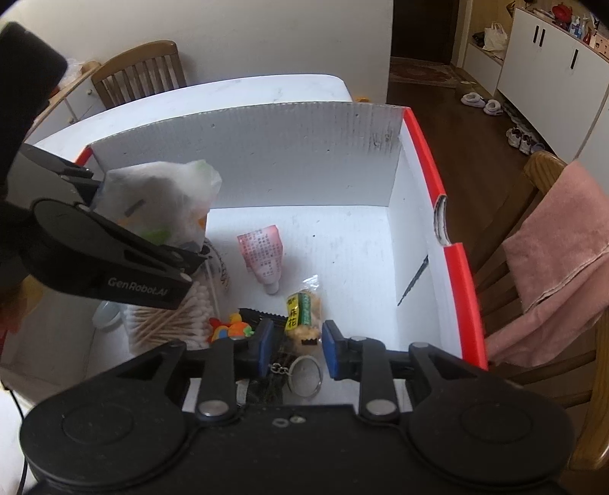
Query: So how far away from us is the plastic bag in this picture (mm)? No need to be exact.
Result: The camera is 151 mm from the plastic bag.
Query: What is the distance between the box at pixel x=431, y=161 and the plastic bag at pixel x=163, y=198, measured point to point (mm)? No need to be exact.
Result: The distance is about 154 mm.
Query: The pink tube width (mm)? No need to be exact.
Result: About 27 mm.
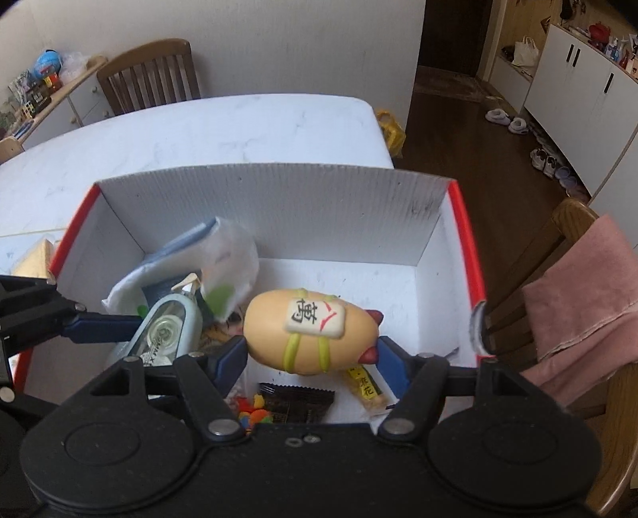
Query: So how far away from us is the table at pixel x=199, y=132 in this picture (mm)? No need to be exact.
Result: The camera is 395 mm from the table.
Query: What is the distance between the wooden chair at pixel x=151, y=76 and the dispenser at pixel x=167, y=331, measured point to point (mm)? No need to be exact.
Result: The distance is about 1254 mm.
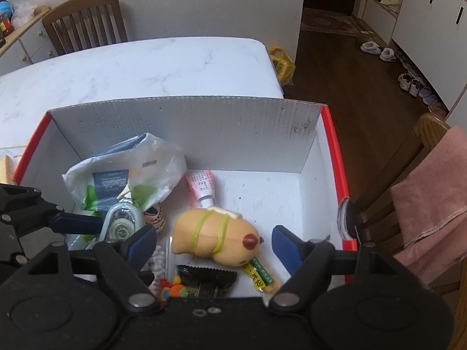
Query: So how far away from us is the white cardboard box in this picture (mm)? No need to be exact.
Result: The camera is 224 mm from the white cardboard box.
Query: What is the distance between the pink tube at pixel x=202, y=188 and the white cardboard box at pixel x=187, y=122, measured point to point (mm)? No need to be exact.
Result: The distance is about 66 mm.
